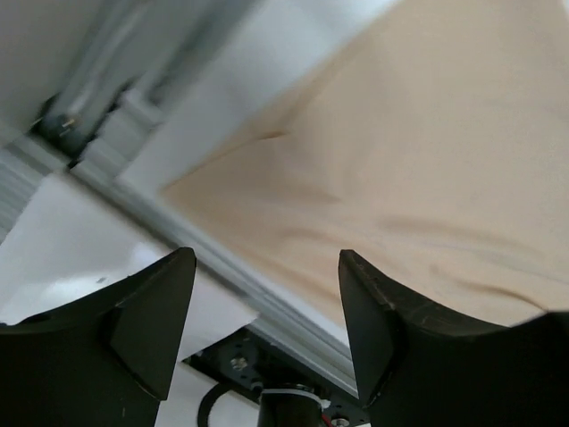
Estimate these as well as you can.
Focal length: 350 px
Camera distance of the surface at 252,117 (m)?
0.194 metres
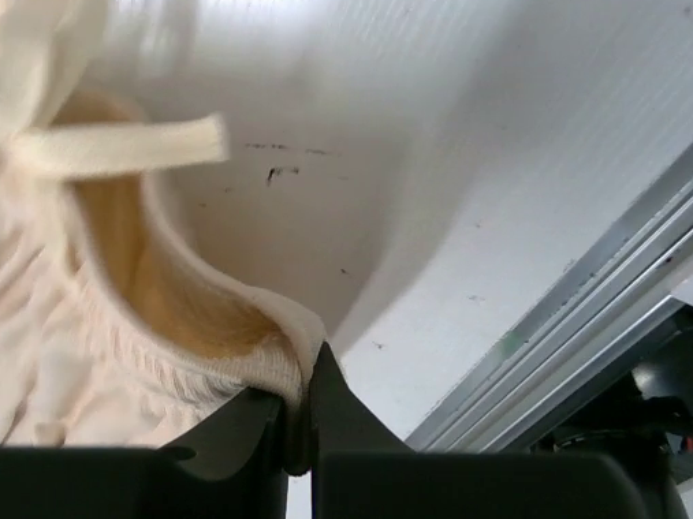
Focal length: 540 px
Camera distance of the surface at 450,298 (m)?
0.243 metres
